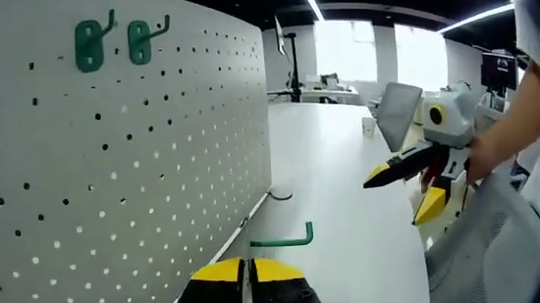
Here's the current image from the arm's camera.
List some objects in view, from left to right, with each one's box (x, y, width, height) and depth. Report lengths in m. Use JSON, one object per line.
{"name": "black monitor", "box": [275, 17, 11, 38], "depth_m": 1.781}
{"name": "white cup", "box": [361, 117, 15, 21], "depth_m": 0.800}
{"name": "gray mesh chair", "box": [376, 82, 46, 70], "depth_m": 0.906}

